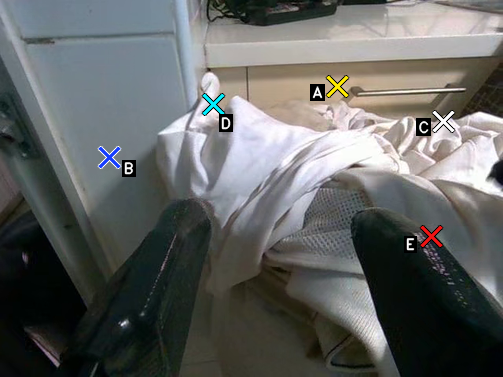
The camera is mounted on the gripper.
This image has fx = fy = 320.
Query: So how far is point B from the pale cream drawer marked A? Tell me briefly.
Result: Around 16.1 inches.
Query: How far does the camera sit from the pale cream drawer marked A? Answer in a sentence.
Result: The pale cream drawer marked A sits about 22.1 inches away.
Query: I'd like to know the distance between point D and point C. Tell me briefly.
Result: Looks like 8.6 inches.
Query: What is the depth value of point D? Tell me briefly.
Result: Roughly 11.8 inches.
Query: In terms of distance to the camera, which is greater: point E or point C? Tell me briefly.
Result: Point C, I'd say.
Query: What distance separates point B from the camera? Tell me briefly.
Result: Estimated at 12.6 inches.
